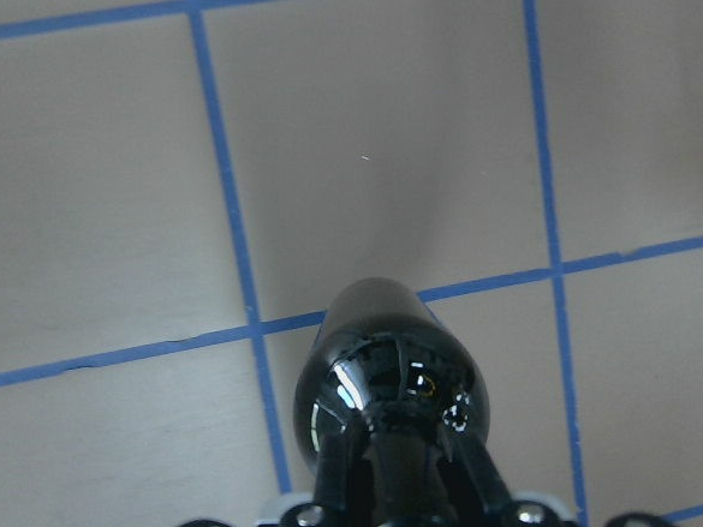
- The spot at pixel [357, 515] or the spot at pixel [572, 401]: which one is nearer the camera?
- The spot at pixel [357, 515]
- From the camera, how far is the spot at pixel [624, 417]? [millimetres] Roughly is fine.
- About 465 mm
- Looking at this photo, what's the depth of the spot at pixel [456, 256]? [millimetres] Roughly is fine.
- About 434 mm
